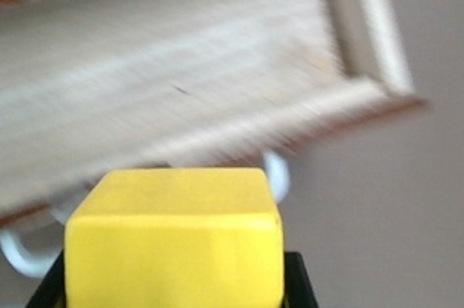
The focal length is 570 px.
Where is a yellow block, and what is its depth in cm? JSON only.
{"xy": [175, 250], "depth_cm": 12.7}
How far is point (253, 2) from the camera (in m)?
0.37
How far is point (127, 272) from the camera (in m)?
0.13
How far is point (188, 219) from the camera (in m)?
0.13
